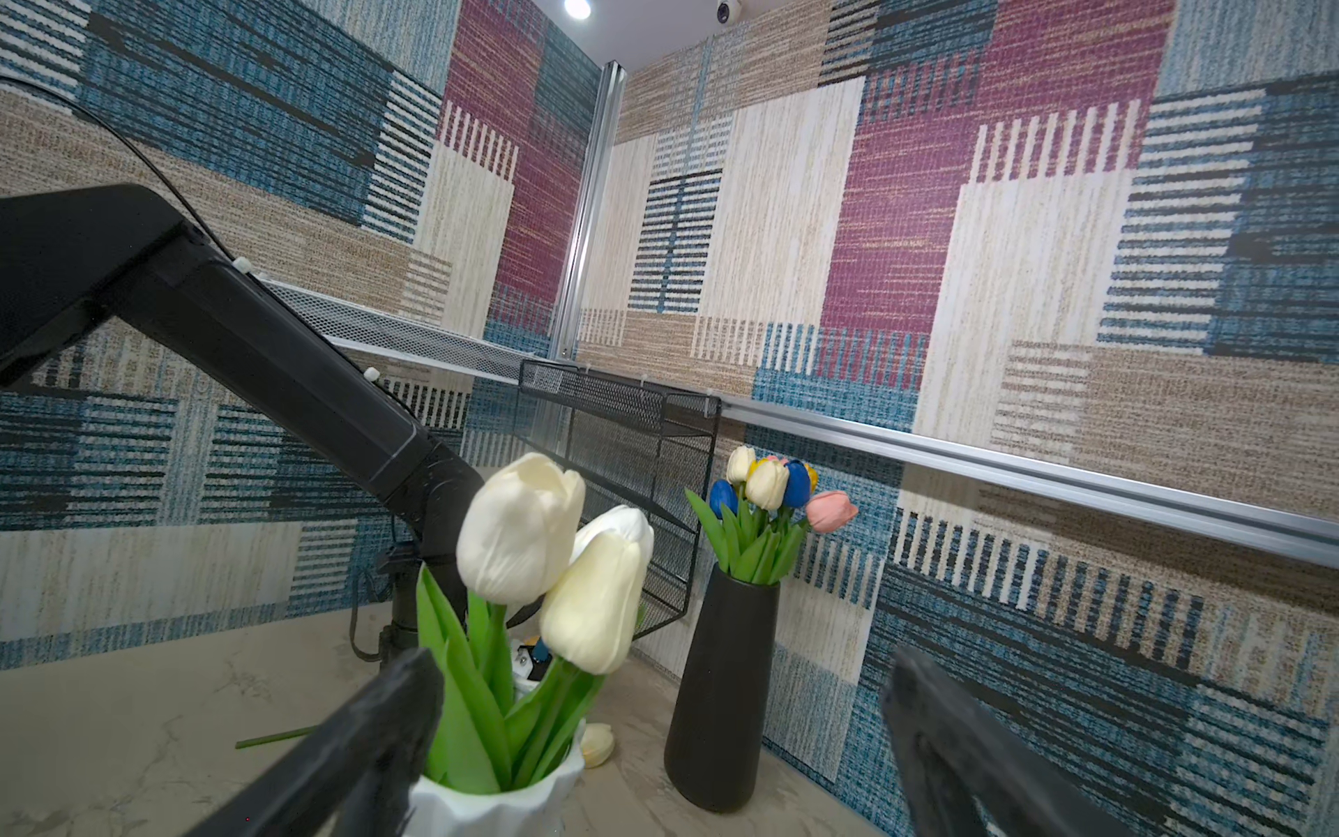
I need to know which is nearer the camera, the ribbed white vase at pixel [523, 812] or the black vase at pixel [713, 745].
ribbed white vase
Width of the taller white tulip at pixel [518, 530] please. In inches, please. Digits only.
1.3
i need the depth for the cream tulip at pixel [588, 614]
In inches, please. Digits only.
5.9
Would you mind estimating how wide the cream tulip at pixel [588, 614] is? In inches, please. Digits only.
1.1
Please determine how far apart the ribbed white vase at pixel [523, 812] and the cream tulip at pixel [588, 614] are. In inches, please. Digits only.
2.5
